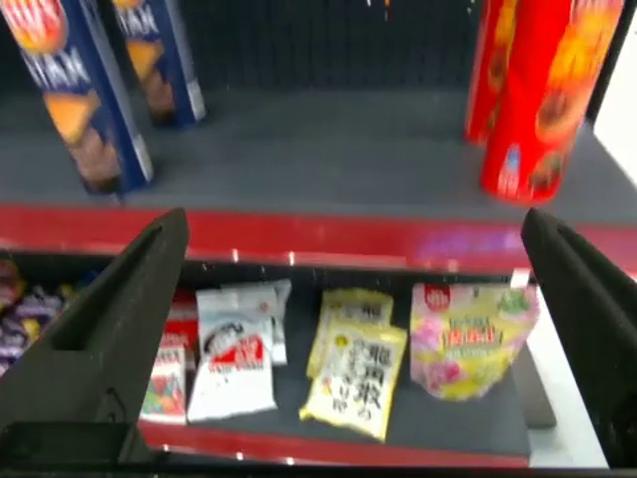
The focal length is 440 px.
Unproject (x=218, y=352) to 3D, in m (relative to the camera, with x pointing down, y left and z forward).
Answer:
(0.188, 0.165, 0.726)

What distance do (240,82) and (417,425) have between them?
566 millimetres

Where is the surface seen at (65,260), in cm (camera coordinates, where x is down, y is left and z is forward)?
(4.6, 52.6, 91.6)

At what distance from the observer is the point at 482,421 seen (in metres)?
0.658

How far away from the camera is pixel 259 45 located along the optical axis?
59.2 centimetres

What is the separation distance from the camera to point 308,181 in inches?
16.08

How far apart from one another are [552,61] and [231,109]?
1.269 ft

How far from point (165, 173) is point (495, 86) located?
32.7 centimetres

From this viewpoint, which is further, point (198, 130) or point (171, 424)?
point (171, 424)

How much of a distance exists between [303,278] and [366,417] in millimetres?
302

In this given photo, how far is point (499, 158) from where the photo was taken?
351 millimetres

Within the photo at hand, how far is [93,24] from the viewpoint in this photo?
32.9 cm

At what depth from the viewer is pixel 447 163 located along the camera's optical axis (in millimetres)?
423

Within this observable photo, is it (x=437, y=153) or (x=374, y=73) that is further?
(x=374, y=73)

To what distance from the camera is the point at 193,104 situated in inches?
20.18

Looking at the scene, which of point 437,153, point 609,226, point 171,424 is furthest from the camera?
point 171,424

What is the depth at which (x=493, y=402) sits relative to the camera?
0.682 m

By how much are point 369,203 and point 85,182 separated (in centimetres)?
25.1

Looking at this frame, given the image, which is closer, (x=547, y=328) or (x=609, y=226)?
(x=609, y=226)

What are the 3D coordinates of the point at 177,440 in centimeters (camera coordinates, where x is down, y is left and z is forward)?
(31.4, 21.9, 68.2)

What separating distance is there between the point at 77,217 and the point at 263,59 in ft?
1.100

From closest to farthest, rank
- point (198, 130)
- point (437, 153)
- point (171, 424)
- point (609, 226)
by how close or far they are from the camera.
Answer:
point (609, 226), point (437, 153), point (198, 130), point (171, 424)

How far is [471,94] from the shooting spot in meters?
0.438
